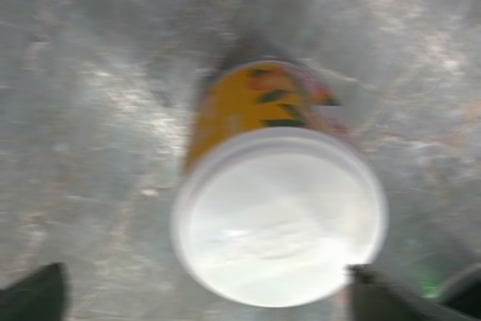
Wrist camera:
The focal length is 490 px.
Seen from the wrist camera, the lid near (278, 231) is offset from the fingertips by 2 centimetres to the right.
